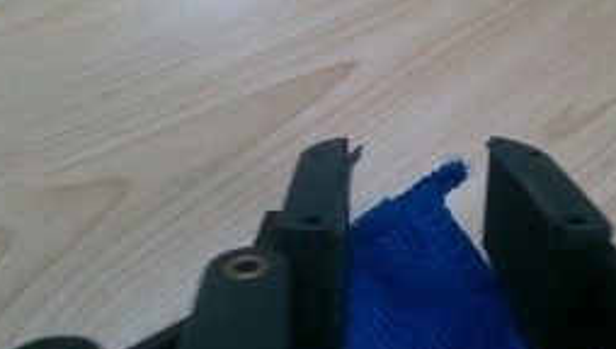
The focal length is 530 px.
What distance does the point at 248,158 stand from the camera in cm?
13.8

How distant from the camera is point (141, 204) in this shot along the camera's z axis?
5.03 inches

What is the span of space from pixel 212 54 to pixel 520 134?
3.71 inches

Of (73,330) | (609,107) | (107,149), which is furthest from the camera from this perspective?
(609,107)

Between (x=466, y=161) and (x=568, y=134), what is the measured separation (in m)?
0.039

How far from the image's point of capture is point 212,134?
0.458 ft

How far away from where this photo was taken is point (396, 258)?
10.5cm

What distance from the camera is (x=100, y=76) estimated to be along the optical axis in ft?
0.472

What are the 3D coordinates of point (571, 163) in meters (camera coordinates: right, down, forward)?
(0.080, -0.003, 0.151)

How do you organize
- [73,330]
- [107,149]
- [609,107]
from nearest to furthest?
[73,330], [107,149], [609,107]

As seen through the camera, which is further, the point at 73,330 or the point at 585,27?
the point at 585,27

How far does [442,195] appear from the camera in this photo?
0.450ft

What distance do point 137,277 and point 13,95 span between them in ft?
0.191

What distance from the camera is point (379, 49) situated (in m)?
0.163

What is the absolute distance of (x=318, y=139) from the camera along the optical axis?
14.4cm

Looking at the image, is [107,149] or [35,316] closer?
[35,316]

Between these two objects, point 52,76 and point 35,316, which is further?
point 52,76

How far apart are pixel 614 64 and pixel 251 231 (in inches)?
5.61

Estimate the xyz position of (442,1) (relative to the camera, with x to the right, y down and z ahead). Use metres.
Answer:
(0.047, -0.061, 0.179)

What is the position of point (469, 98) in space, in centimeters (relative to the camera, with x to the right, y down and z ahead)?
(5.0, -2.4, 15.8)

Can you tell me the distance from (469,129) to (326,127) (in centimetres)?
4.3

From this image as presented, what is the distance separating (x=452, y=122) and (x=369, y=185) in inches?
1.39

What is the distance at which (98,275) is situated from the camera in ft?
0.390
